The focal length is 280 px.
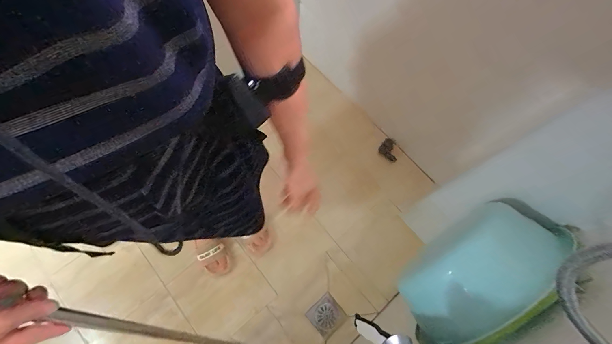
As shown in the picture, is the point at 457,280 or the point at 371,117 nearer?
the point at 457,280

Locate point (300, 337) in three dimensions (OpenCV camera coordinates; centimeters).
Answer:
(-2.0, 60.9, 103.8)

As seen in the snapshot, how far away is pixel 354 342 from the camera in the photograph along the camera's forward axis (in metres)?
1.004

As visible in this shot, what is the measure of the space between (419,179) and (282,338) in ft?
2.736

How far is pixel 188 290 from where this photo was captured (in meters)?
1.099

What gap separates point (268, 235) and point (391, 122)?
72.3cm

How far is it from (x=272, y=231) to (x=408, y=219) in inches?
22.49

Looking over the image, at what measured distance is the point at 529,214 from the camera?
2.243 ft

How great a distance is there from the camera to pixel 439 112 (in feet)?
3.471

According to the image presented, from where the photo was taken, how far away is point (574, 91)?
58.0 cm

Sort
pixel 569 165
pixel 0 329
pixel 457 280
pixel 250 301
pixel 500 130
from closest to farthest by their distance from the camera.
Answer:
pixel 0 329 → pixel 569 165 → pixel 500 130 → pixel 457 280 → pixel 250 301

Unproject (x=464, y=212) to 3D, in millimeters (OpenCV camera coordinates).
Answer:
(577, 149, 1031)

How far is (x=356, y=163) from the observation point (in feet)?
4.148

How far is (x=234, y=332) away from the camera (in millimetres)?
1047

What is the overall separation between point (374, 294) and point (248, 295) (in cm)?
49.3

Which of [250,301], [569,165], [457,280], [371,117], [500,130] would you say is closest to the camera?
[569,165]

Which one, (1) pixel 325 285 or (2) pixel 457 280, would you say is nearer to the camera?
(2) pixel 457 280

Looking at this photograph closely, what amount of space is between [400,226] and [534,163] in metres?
0.543

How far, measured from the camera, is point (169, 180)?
35.3 centimetres

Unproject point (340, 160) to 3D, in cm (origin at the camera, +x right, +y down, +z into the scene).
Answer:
(15.2, -5.3, 125.1)

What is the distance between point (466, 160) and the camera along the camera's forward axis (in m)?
0.999

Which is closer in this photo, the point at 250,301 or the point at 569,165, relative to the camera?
the point at 569,165

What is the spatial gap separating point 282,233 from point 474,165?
2.493ft
